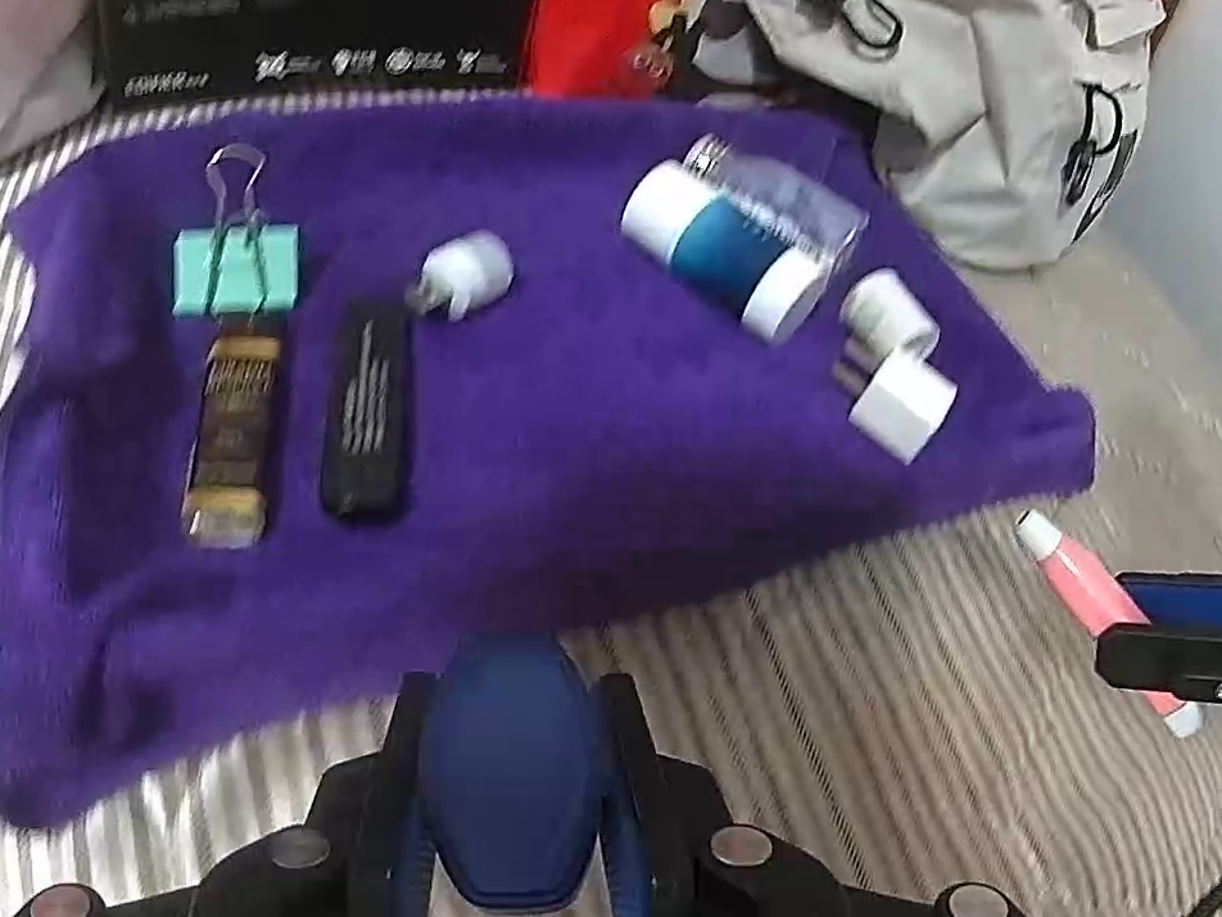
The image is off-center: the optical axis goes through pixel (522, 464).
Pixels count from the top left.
position of the gold-black tube wrt camera, x forward, y left, z up, units inches?
8.2, 3.1, 0.6
Report x, y, z in inches for the teal binder clip, relative to the camera, with axes x forward, y left, z up.
9.6, 3.6, 3.0
Write the position of the blue-white bottle relative to the camera as x, y, z, in inches, using the axes x forward, y left, z up.
10.5, -3.0, 3.6
Roughly where is the black bar relative to the camera, in inches? Use x forward, y left, z up for the axes and give x, y, z.
8.6, 1.6, 0.8
